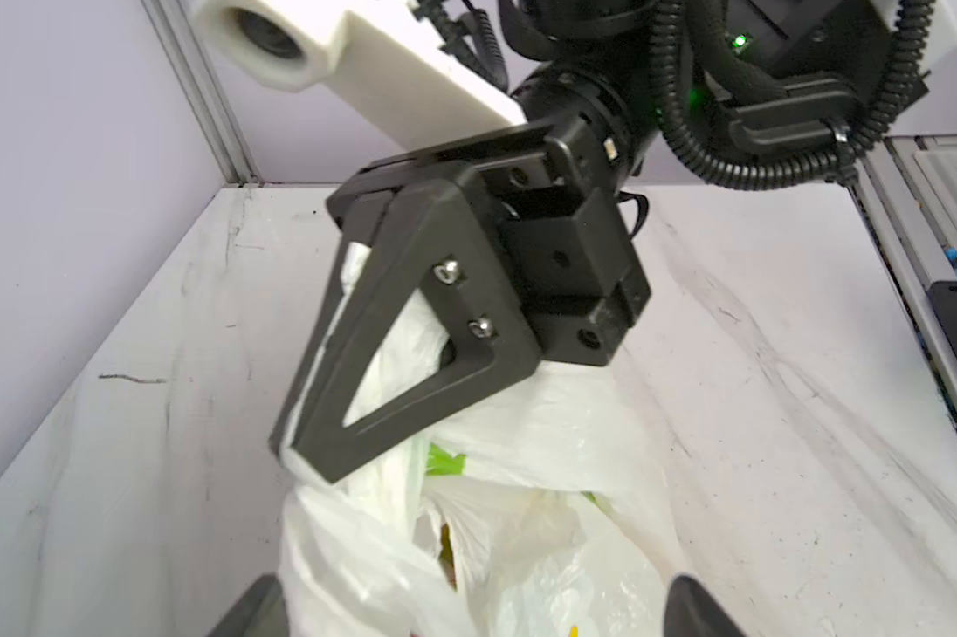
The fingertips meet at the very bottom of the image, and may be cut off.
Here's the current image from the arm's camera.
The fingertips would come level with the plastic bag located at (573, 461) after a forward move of 9.9 cm.
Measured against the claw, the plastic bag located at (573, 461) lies right.
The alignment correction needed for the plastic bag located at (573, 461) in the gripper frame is 3.5 cm to the right and 6.2 cm down.
